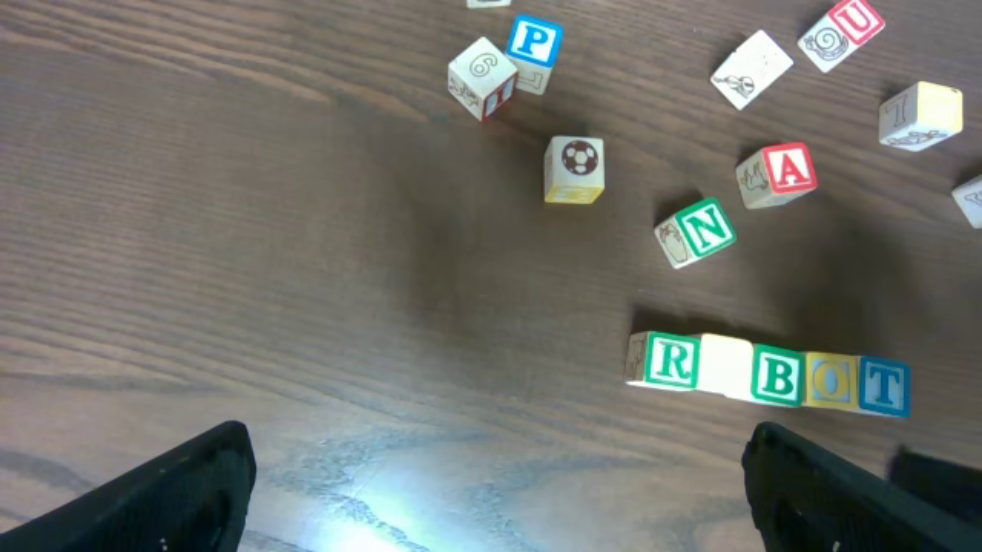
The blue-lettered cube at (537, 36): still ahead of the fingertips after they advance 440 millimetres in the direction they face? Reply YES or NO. NO.
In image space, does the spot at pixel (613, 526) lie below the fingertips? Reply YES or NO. YES.
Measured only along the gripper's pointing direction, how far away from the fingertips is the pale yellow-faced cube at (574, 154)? Roughly 215 millimetres.
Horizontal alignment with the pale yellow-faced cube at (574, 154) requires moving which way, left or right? Right.
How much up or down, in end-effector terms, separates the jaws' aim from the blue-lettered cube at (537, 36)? 71 millimetres up.
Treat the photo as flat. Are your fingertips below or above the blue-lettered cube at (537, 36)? Below.
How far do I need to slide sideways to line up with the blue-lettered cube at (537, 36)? 26 millimetres right.
